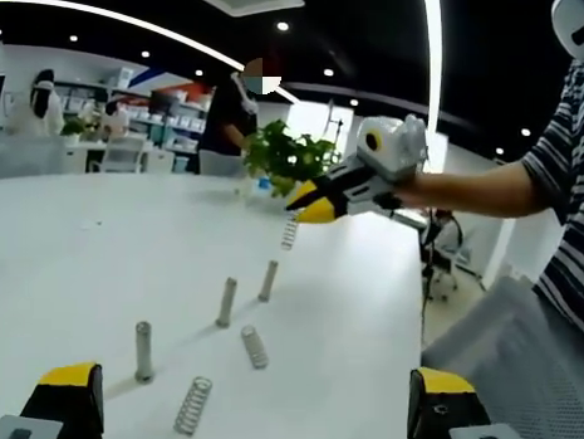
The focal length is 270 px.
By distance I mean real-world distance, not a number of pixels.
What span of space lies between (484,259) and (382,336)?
496.4cm

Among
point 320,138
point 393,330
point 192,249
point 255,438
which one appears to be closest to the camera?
point 255,438

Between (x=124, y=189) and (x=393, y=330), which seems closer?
(x=393, y=330)

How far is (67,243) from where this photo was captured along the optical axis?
313 millimetres

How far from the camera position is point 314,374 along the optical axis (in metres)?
0.235

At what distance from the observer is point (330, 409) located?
0.192 m

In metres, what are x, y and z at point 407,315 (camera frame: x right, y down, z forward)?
(0.211, 0.164, 0.423)

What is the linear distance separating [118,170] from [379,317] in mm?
2871

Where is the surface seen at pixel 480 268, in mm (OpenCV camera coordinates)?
(3515, 782, 3958)

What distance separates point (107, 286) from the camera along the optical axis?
261mm

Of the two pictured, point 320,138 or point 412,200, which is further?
point 320,138

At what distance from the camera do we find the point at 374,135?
298 millimetres

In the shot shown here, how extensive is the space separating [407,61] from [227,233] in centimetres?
387.7

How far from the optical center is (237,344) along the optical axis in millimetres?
250

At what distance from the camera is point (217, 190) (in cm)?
110.0

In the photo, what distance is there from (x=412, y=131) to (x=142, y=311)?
0.365 m

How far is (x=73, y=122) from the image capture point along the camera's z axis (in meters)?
2.325

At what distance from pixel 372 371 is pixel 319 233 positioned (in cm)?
57.9

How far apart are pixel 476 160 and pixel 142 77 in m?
6.344

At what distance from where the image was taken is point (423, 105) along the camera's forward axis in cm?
404.2

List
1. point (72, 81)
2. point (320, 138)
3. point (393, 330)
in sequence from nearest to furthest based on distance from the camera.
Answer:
point (393, 330) → point (320, 138) → point (72, 81)

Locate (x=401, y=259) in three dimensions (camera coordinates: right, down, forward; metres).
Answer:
(0.351, 0.120, 0.793)

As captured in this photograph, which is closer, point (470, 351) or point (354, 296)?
point (470, 351)
